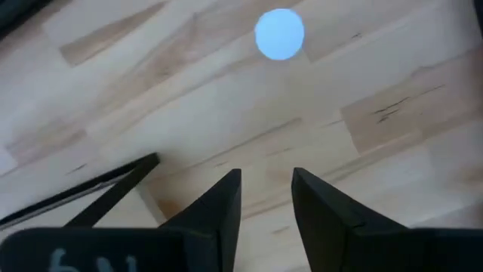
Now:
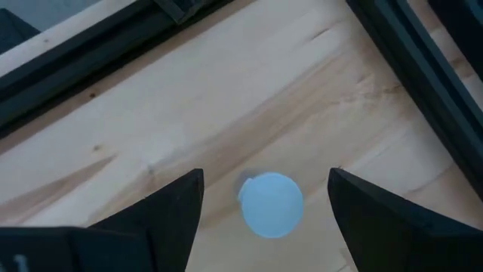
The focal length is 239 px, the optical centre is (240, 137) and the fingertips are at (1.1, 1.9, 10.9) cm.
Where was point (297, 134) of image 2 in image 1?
out of view
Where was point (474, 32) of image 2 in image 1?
out of view
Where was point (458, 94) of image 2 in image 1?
out of view
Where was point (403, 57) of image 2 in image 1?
out of view
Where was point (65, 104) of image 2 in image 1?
out of view
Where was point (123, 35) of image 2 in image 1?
out of view
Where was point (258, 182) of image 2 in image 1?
[269, 16]
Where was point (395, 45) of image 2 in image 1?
out of view
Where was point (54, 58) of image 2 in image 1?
out of view
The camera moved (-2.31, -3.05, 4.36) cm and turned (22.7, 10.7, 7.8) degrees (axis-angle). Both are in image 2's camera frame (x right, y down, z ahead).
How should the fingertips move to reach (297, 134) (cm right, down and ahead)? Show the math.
In image 1: out of view, so can't triangulate
Depth ≈ 16.7 cm
Right of the camera = (x - centre x) × depth / focal length = (297 - 240) × 16.7 / 239 = 4.0 cm
Down from the camera = (y - centre y) × depth / focal length = (134 - 137) × 16.7 / 239 = -0.2 cm
Offset = (right, down, depth) - fingertips = (4.0, -0.2, 16.7) - (1.1, 1.9, 10.9) = (2.9, -2.1, 5.8) cm
Between the fingers? no
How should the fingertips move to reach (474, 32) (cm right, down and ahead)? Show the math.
In image 1: out of view, so can't triangulate
Depth ≈ 17.2 cm
Right of the camera = (x - centre x) × depth / focal length = (474 - 240) × 17.2 / 239 = 16.8 cm
Down from the camera = (y - centre y) × depth / focal length = (32 - 137) × 17.2 / 239 = -7.6 cm
Offset = (right, down, depth) - fingertips = (16.8, -7.6, 17.2) - (1.1, 1.9, 10.9) = (15.7, -9.5, 6.3) cm
Between the fingers? no
